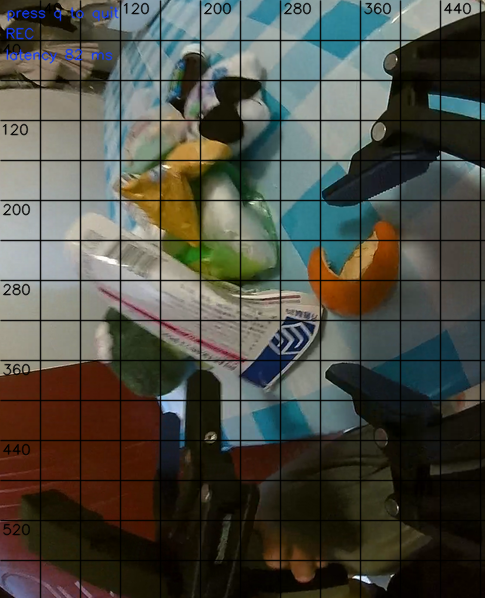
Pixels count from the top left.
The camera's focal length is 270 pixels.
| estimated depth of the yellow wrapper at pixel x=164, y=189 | 145 millimeters |
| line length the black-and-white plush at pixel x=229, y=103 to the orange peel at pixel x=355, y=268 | 125 millimeters |
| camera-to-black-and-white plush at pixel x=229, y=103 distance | 130 millimeters |
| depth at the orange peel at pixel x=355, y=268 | 107 millimeters |
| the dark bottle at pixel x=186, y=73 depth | 184 millimeters |
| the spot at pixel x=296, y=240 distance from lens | 164 millimeters |
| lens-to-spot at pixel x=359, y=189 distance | 91 millimeters |
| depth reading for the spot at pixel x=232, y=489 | 76 millimeters |
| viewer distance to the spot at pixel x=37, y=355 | 436 millimeters |
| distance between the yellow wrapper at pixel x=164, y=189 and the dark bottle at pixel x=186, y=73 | 159 millimeters |
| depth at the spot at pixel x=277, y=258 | 177 millimeters |
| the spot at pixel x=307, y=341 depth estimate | 141 millimeters |
